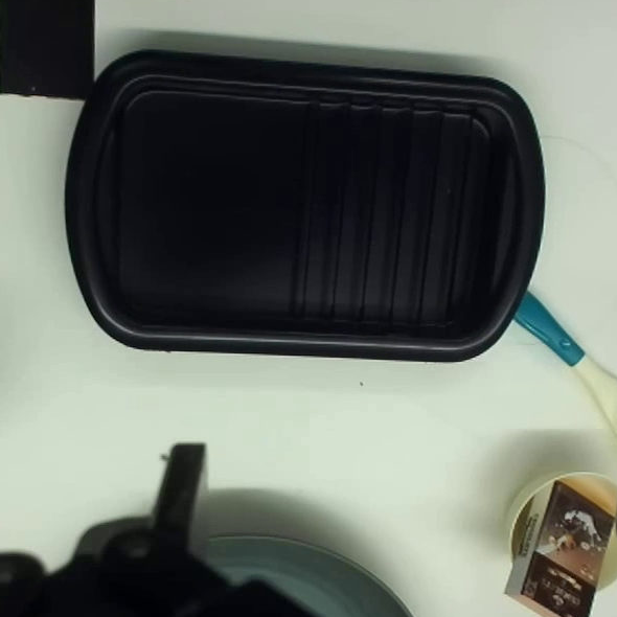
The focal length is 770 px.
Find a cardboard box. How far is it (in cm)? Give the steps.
Position in the image: (568, 523)
Edge pixels: (541, 615), (580, 479)
Size in pixels = √((580 - 541)² + (615 - 479)²) = 141 px
Actual size ≈ 8.8 cm
Depth = focal length × actual size / size in pixels = 770 × 8.8 / 141 = 48.1 cm
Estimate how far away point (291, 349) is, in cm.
43.5
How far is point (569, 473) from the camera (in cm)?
48.3
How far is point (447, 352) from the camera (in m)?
0.44
